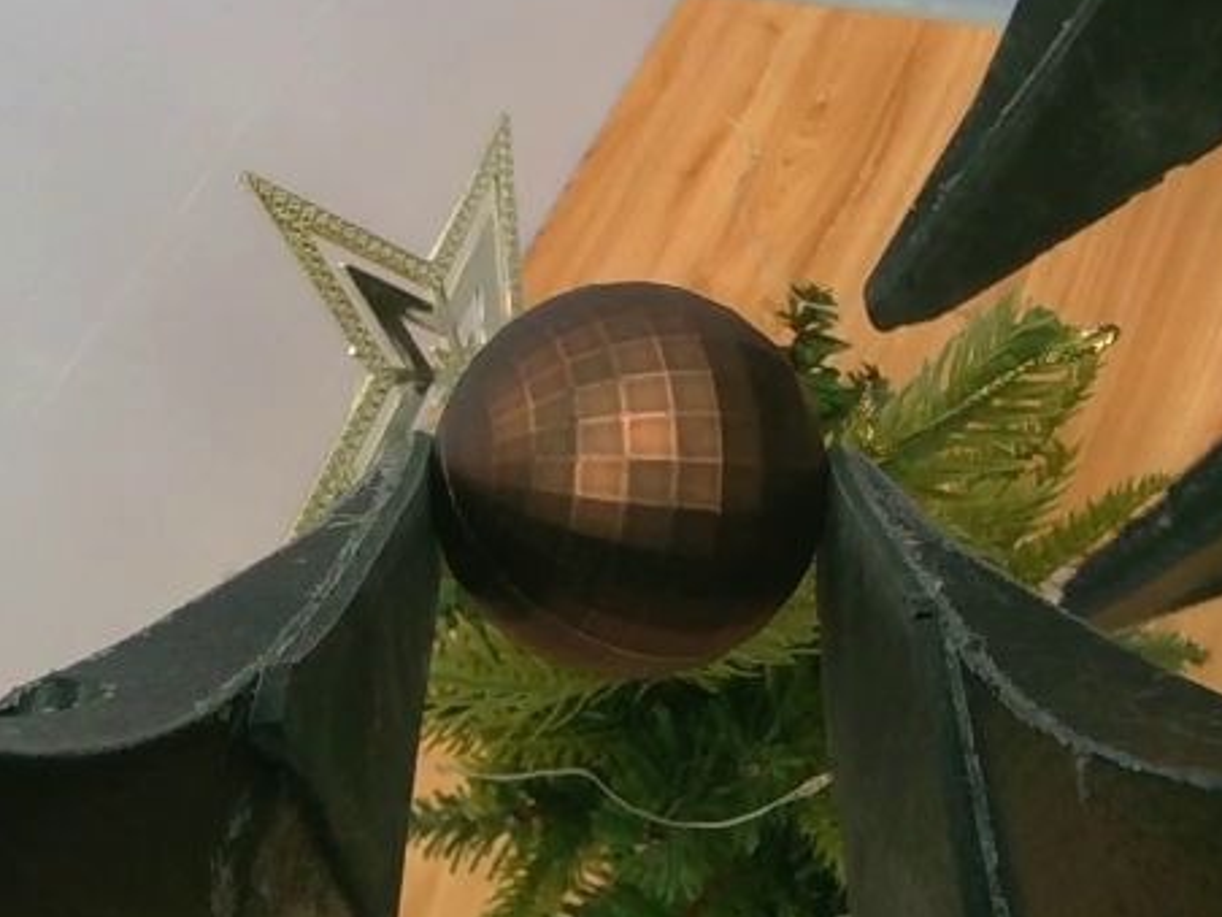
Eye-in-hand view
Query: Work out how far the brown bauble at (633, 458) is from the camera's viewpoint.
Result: 12 cm
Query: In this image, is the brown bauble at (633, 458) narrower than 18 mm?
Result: no
